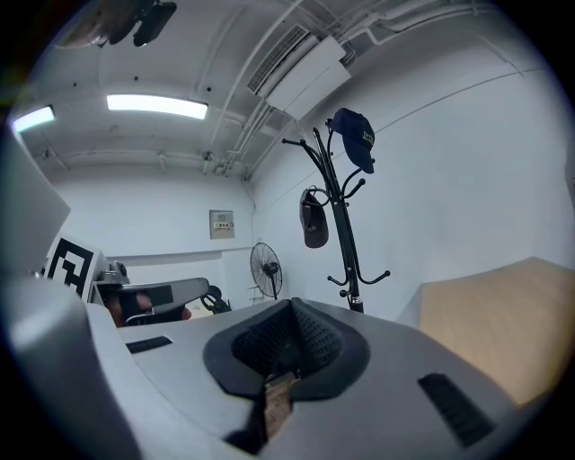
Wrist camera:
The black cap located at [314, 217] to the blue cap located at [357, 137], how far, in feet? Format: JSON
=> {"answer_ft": 1.4}
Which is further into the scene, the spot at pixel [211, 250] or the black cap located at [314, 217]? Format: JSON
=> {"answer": "spot at pixel [211, 250]"}
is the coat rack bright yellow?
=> no, it's black
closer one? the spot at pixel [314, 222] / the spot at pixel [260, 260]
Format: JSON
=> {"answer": "spot at pixel [314, 222]"}
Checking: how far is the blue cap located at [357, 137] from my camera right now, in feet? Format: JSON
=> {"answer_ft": 1.2}
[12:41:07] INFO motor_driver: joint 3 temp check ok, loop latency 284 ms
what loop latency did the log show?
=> 284 ms
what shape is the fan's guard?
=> round
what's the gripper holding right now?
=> it doesn't look like it's holding anything.
